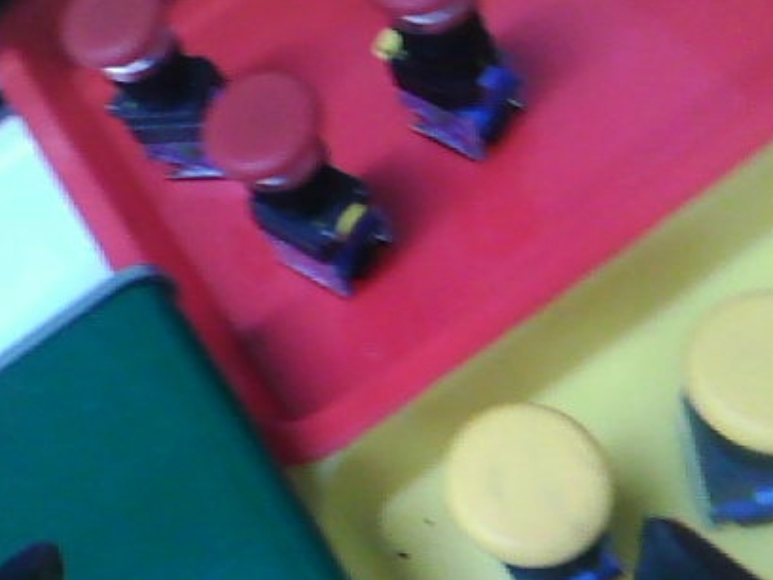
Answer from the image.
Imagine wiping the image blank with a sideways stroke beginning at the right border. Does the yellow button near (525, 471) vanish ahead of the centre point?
yes

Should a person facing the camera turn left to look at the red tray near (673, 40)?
yes

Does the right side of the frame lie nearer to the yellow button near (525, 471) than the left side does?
yes

